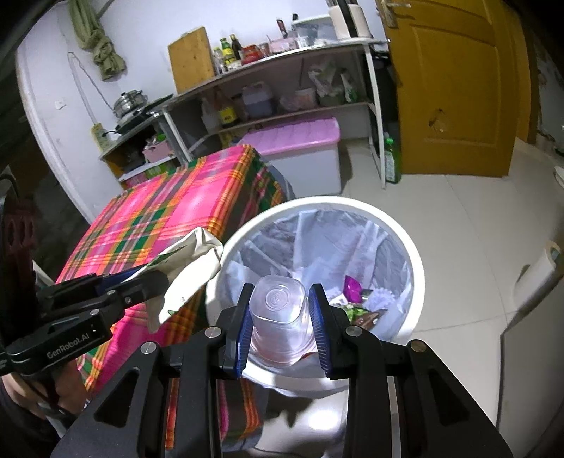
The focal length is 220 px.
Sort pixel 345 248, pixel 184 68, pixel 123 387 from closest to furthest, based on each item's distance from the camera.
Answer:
pixel 123 387, pixel 345 248, pixel 184 68

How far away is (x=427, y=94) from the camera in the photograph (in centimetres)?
66.9

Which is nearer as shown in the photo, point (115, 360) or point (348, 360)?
point (348, 360)

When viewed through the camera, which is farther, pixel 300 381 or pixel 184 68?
pixel 184 68

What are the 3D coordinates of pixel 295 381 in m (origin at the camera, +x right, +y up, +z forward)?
(0.013, -0.122, 0.152)

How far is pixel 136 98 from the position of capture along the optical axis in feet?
3.626

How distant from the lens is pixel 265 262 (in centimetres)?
33.0

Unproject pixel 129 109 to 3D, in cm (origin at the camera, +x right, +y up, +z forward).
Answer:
(-113.0, 95.3, 111.1)

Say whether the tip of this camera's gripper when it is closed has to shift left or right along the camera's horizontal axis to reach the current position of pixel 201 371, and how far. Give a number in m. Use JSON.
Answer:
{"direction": "left", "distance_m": 0.027}

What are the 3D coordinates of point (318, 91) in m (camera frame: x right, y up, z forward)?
(0.201, 0.777, 0.954)

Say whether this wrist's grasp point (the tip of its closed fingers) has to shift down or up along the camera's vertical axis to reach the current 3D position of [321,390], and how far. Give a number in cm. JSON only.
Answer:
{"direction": "down", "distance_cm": 8.8}

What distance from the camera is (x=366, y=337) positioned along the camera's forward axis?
0.072m

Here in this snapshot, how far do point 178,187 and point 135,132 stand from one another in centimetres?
97.3

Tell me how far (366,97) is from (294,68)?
1.503ft

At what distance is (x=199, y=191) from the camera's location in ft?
1.236

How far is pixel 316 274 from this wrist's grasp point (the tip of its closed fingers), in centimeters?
24.0

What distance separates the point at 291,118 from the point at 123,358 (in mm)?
1284

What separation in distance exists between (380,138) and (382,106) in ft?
0.753

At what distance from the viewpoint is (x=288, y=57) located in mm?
661

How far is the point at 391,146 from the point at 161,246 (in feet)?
3.297

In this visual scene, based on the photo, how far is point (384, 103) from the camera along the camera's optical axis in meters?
0.839

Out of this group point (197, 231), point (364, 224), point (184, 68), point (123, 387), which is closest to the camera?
point (123, 387)

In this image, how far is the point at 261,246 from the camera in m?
0.316

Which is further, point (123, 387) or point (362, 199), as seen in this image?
point (362, 199)

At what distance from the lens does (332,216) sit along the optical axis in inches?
11.87

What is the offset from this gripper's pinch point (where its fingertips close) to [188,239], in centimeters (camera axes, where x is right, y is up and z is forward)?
(-6.6, 3.5, 1.4)

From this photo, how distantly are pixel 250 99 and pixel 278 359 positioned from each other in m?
1.283
